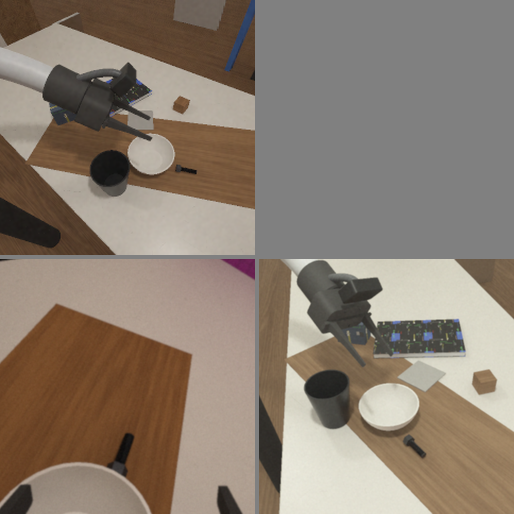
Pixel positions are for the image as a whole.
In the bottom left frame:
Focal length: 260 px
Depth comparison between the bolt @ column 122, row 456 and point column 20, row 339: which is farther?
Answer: Point column 20, row 339.
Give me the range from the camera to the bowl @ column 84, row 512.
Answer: 23.3 cm.
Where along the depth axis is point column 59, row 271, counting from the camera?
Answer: 50.6 cm.
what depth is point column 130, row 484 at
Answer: 21.8 cm.
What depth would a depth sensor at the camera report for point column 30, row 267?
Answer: 48.9 cm.
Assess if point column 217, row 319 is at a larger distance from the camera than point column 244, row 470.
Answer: Yes.
